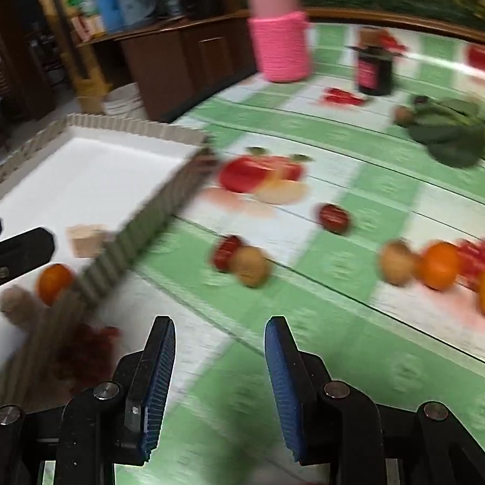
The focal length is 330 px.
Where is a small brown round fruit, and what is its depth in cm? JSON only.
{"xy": [252, 267], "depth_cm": 20.5}
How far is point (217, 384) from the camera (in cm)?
17.2
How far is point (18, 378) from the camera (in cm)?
17.2
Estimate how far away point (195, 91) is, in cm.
143.4
